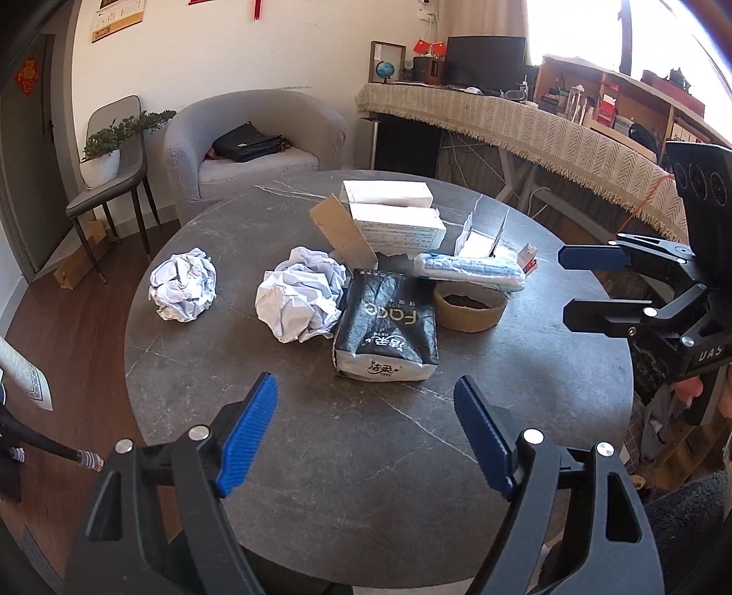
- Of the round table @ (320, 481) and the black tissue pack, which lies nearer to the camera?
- The round table.
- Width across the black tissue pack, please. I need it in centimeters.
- 5.5 cm.
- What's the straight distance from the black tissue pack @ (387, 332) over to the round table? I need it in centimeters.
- 8.3 cm.
